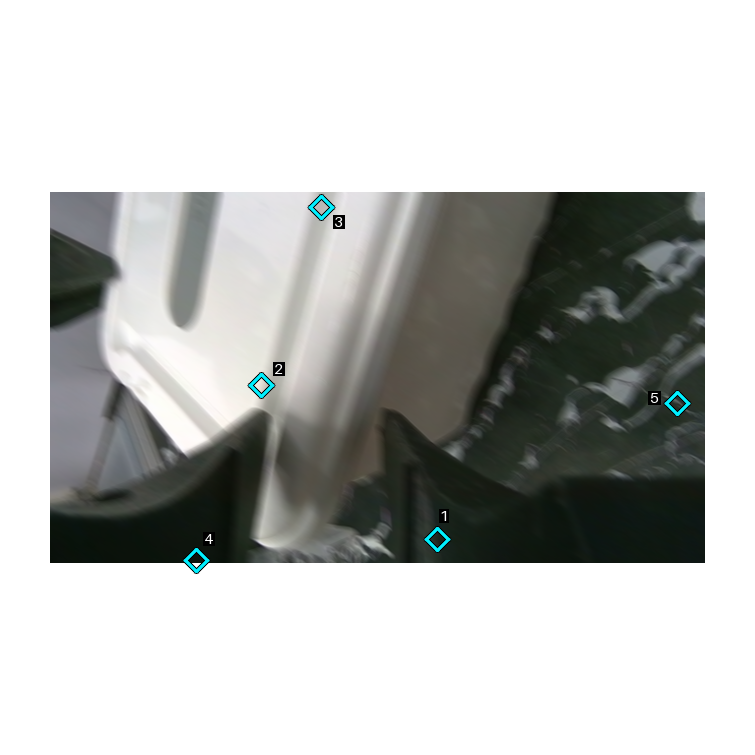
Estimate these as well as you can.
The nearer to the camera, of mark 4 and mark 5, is mark 4.
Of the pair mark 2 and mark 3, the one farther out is mark 2.
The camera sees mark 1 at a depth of 6 centimetres.
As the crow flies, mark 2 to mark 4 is 8 centimetres.
